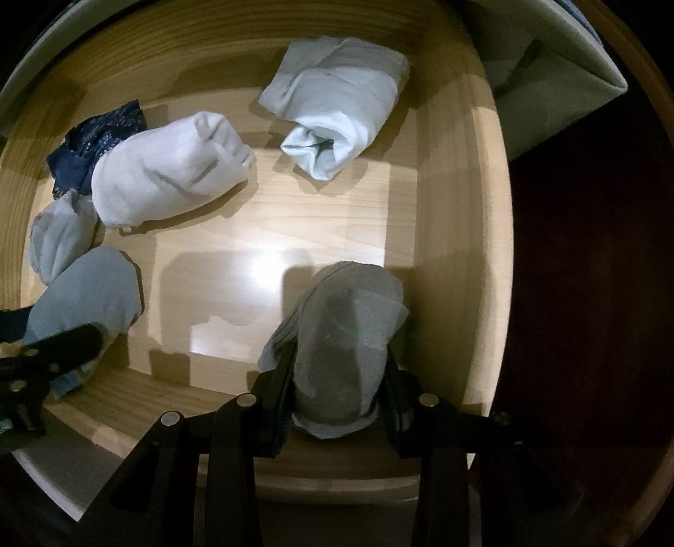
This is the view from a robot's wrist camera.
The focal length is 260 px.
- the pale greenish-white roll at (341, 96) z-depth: 142 millimetres
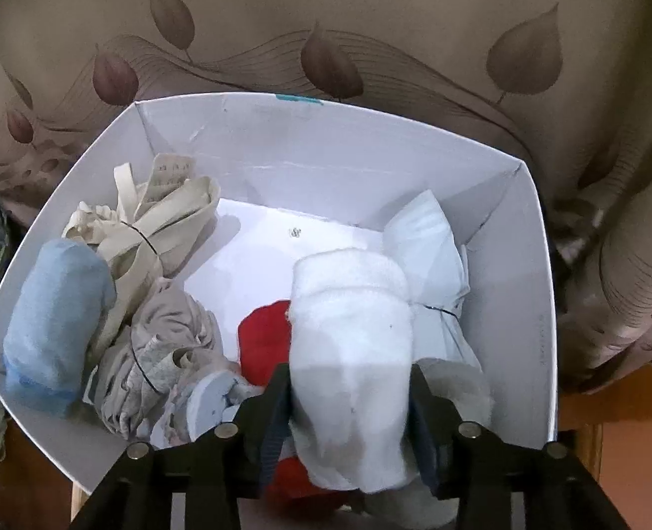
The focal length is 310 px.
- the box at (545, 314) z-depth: 113 millimetres
